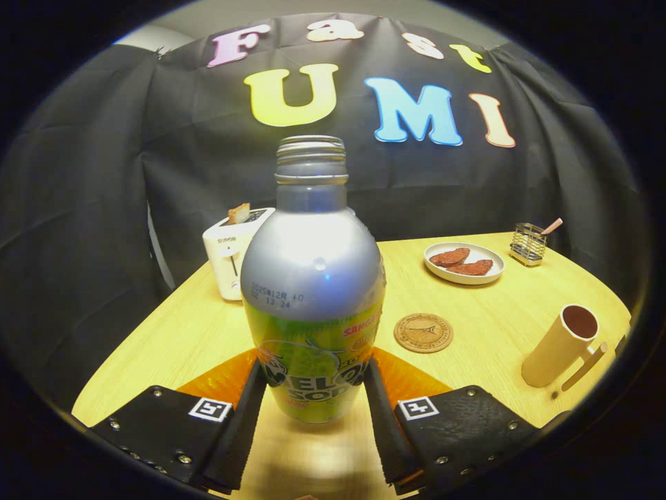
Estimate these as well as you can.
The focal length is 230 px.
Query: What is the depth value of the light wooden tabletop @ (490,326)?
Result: 10.3 in
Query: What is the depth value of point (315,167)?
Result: 3.0 in
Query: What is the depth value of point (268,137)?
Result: 23.1 in
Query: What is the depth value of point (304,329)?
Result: 3.0 in
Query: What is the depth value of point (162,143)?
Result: 21.3 in
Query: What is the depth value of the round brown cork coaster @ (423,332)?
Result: 10.9 in
